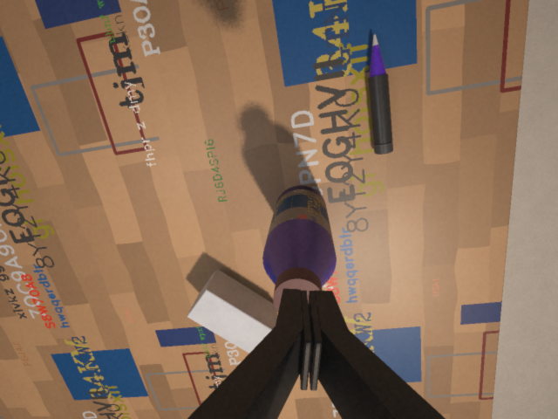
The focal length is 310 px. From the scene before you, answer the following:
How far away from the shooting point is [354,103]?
291mm

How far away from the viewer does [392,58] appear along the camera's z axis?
0.906 ft

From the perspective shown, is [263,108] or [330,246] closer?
[330,246]

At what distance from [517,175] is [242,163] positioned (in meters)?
1.23

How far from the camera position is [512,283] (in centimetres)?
128.8

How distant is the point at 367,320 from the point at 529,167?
113.9cm

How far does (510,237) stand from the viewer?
1.22 metres

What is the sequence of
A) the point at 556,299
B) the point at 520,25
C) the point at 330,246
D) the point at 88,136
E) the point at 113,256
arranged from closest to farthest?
the point at 330,246, the point at 520,25, the point at 88,136, the point at 113,256, the point at 556,299

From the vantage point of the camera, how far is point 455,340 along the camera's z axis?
37.4cm

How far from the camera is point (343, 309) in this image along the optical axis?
371 mm

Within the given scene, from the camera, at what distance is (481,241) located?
0.33 metres

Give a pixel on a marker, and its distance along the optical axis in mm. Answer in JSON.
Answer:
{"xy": [379, 102], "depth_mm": 273}

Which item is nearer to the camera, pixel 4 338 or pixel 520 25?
pixel 520 25

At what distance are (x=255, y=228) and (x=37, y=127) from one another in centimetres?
25.2

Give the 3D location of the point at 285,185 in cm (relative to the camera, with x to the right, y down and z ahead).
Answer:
(0.7, -2.5, 32.4)

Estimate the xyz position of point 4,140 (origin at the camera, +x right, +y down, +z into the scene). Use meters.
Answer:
(-0.294, -0.074, 0.330)

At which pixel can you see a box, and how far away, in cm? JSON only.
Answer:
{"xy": [234, 312], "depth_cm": 33.1}

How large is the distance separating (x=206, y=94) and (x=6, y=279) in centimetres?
35.6

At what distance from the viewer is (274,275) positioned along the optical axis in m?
0.21

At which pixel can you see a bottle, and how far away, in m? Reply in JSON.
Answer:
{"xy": [299, 243], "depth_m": 0.210}
